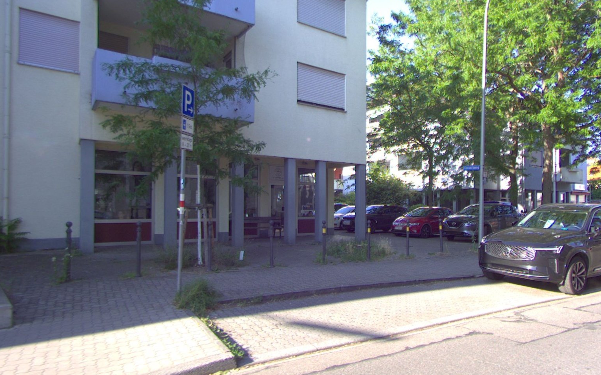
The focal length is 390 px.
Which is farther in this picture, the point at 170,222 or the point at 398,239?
the point at 398,239

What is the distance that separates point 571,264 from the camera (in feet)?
24.6

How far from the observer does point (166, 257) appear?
29.0 feet

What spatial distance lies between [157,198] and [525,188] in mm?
35194

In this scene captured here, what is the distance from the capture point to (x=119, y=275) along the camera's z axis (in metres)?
8.07

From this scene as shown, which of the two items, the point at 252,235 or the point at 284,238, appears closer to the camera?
the point at 284,238

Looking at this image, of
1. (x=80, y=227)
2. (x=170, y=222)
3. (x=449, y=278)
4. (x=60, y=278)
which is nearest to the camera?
(x=60, y=278)

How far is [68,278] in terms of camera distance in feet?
25.2

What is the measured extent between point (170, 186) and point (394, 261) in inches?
259

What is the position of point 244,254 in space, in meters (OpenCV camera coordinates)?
(-1.59, 1.83, 10.93)

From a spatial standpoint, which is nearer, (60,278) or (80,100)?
(60,278)

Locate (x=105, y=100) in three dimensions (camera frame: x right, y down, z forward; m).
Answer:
(-4.59, -1.97, 9.26)

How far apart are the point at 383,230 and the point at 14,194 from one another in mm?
17370

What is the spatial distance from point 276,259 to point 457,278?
454cm

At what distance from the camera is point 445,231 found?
16316 mm

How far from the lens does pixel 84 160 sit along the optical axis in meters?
9.97

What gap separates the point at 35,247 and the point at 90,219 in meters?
1.64

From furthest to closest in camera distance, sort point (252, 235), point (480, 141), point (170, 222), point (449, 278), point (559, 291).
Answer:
point (252, 235) > point (480, 141) > point (170, 222) > point (449, 278) > point (559, 291)

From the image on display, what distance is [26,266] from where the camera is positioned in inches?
347

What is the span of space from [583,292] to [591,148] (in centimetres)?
2287

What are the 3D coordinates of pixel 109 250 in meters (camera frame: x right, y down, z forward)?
(-5.41, 1.72, 10.99)

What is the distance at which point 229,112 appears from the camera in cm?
1098

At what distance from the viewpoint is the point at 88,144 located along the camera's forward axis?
394 inches
